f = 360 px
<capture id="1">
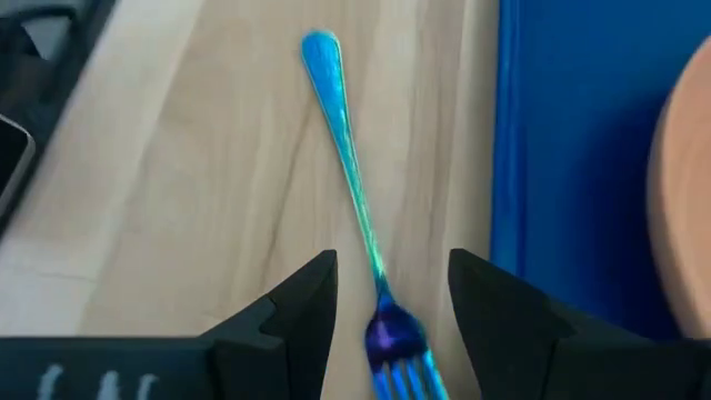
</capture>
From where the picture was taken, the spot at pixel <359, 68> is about 0.185 meters away.
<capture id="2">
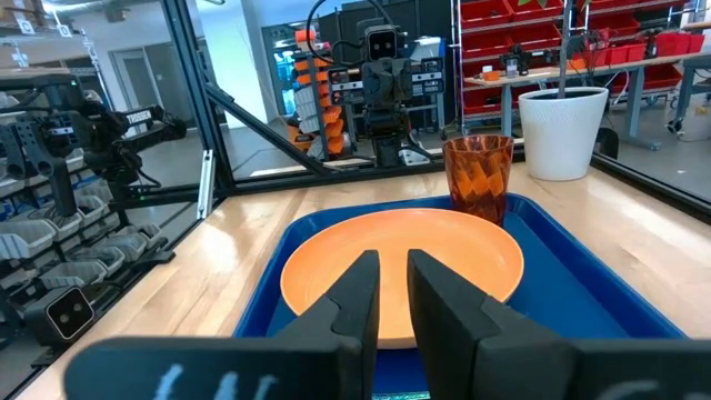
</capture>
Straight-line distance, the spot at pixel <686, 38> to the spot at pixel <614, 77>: 0.501 meters.
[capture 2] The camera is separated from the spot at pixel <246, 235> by 0.577 meters.
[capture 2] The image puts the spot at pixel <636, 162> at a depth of 2.763 meters.
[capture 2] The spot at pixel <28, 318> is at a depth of 0.351 meters.
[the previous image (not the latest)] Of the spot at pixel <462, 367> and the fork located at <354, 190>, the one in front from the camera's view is the spot at pixel <462, 367>.
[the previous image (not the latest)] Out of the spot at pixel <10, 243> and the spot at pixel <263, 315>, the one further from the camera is the spot at pixel <10, 243>.
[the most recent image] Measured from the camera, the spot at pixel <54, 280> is 1.803 meters away.
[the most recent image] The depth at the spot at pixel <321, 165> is 0.751 meters.
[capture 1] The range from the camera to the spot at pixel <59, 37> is 0.171 meters.
